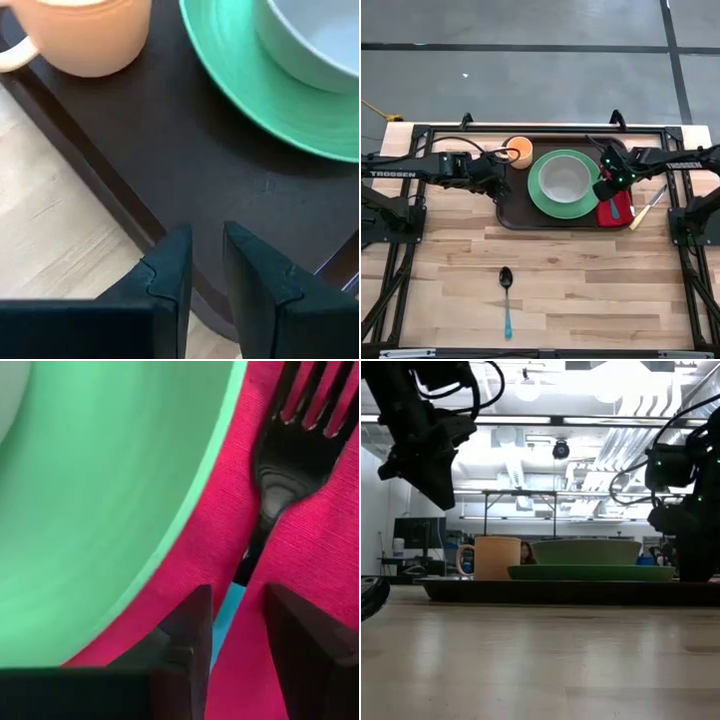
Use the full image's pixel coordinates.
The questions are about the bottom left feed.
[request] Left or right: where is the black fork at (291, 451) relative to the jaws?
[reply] Right
